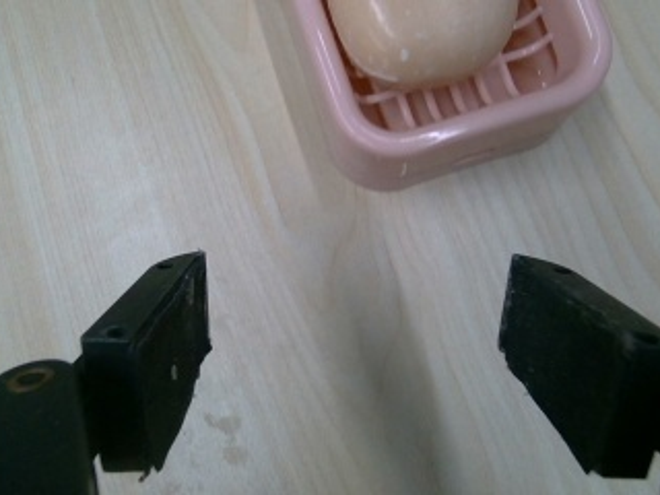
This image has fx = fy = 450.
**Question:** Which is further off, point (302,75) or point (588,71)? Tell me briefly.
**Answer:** Point (302,75) is further.

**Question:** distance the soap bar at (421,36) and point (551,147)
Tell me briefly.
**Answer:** Roughly 0.069m.

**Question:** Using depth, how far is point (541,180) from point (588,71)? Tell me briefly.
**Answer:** Roughly 0.040m.

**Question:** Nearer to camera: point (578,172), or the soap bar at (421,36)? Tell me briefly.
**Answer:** The nearer one is the soap bar at (421,36).

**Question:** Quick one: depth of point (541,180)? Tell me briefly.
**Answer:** That's 0.161m.

